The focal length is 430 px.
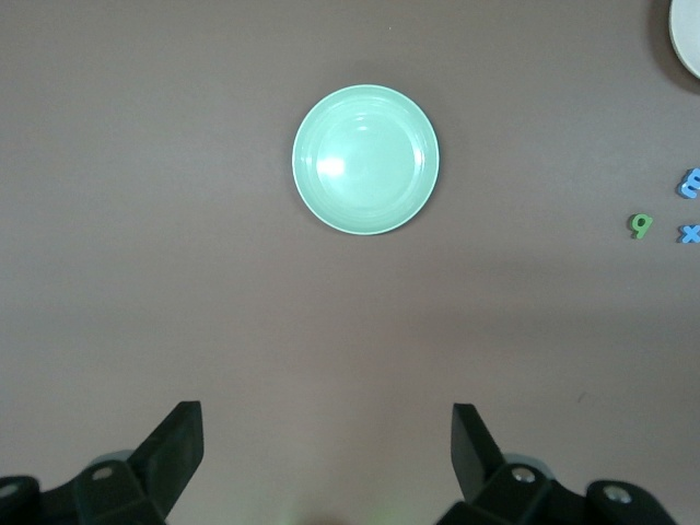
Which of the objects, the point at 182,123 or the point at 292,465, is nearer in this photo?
the point at 182,123

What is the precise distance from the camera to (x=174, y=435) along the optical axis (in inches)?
4.99

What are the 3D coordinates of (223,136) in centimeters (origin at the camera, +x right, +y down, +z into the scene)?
(-18.7, -18.9, 60.8)

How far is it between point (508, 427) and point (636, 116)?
0.48 metres

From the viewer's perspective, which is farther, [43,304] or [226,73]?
[43,304]

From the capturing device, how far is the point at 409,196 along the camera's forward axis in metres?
0.59

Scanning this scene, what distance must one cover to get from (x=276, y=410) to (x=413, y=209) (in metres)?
0.38

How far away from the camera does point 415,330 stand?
63.4 centimetres

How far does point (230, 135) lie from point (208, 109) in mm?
47

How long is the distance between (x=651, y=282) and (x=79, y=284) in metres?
0.86

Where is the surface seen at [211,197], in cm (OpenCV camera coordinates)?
(-20.8, -10.3, 62.2)

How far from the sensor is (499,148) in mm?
589

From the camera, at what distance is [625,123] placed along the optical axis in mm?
575

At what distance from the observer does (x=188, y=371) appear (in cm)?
66.5

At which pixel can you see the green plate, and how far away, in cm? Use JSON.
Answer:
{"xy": [366, 160], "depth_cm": 59.7}

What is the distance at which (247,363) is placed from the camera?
2.155ft

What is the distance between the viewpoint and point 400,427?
658 millimetres
